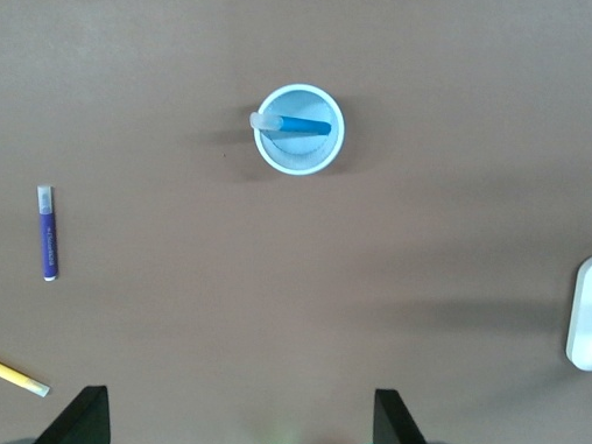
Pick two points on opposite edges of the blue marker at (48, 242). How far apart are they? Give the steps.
Real size ≈ 13.2 cm
Opposite edges: (44, 185), (51, 280)
Size in the image = √((51 - 44)² + (280 - 185)²) = 95 px
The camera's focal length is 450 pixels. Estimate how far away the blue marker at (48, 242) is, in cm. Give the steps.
Depth = focal length · real size / size in the image = 450 · 13.2 / 95 = 62.5 cm
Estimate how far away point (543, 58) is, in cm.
50.9
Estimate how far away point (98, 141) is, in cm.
56.3
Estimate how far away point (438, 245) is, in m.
0.586
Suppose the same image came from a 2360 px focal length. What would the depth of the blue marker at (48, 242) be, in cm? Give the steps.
Depth = focal length · real size / size in the image = 2360 · 13.2 / 95 = 327.9 cm
